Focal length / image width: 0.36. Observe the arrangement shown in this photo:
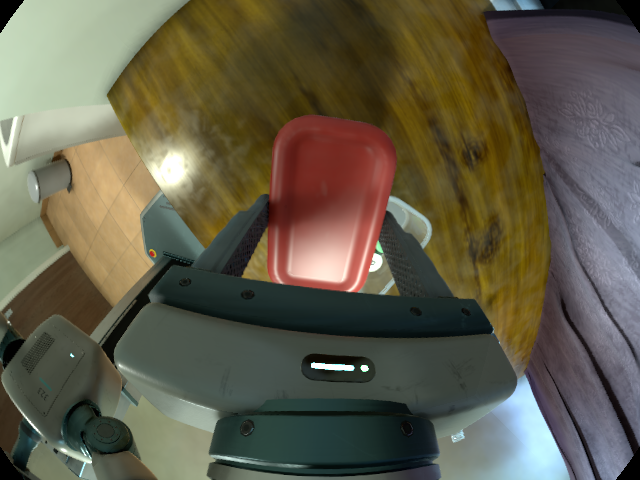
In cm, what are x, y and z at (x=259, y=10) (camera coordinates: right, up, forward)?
(-7.8, 29.7, 18.3)

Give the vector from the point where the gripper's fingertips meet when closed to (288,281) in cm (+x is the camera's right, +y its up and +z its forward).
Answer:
(-3.6, -6.5, 1.7)

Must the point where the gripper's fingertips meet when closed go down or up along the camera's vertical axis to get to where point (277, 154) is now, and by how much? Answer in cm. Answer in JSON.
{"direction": "up", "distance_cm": 4.1}

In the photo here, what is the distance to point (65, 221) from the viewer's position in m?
1.161

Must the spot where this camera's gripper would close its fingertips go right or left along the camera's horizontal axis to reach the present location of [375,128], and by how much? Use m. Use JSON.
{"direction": "right", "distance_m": 0.036}

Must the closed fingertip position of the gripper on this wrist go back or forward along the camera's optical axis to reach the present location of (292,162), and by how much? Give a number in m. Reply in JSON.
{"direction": "back", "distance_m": 0.035}

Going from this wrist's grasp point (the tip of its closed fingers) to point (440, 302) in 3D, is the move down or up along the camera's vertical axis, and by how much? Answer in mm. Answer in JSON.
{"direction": "down", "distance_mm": 48}

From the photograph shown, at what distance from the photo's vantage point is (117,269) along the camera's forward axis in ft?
4.427

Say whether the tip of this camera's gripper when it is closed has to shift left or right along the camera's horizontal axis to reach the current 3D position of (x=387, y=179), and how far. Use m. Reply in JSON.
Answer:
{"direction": "right", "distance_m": 0.048}

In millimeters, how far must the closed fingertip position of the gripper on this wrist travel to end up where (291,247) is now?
43

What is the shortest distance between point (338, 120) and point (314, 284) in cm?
15.3

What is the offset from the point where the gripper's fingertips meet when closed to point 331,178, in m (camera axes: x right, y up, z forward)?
(0.004, 0.025, -0.030)

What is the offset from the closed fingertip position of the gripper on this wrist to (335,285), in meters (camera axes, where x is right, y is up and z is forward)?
(0.011, -0.069, 0.020)

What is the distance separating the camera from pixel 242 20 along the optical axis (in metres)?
0.189

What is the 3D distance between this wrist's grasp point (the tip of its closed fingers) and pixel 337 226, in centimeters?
1.9

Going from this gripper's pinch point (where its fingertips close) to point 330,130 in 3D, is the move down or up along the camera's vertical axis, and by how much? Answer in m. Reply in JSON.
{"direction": "up", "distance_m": 0.057}

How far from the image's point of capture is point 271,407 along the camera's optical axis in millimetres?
40

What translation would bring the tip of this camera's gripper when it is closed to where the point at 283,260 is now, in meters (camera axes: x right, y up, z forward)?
(-0.039, -0.043, 0.007)

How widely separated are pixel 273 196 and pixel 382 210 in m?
0.090
